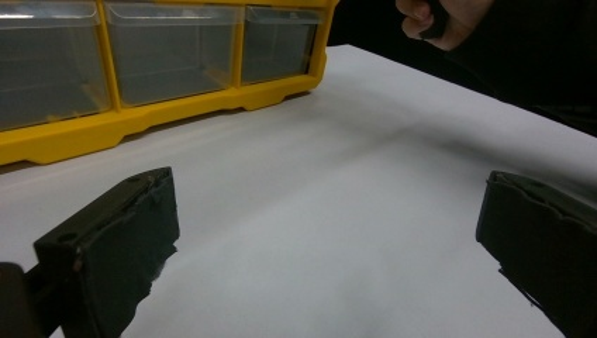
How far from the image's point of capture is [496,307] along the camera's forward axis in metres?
0.191

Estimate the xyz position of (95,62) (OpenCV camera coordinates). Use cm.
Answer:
(-14.8, -7.8, 22.1)

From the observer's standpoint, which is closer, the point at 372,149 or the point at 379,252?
the point at 379,252

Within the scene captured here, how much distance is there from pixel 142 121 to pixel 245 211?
0.125 meters

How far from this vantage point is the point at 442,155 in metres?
0.342

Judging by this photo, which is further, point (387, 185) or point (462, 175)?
point (462, 175)

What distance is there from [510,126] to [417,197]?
295 millimetres

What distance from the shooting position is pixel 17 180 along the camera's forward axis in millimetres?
204

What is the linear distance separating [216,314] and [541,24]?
0.340 meters

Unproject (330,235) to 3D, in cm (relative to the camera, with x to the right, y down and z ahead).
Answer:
(2.2, 4.7, 21.4)

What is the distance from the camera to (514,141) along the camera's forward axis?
41.1 cm

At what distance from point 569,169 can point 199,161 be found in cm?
42.8

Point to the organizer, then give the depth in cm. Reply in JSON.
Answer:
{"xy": [141, 120], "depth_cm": 25.7}

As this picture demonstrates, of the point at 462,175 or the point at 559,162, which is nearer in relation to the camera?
the point at 462,175

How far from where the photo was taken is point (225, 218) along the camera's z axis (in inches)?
8.26

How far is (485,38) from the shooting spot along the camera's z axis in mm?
281

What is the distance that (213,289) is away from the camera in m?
0.167

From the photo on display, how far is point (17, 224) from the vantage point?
6.98 inches
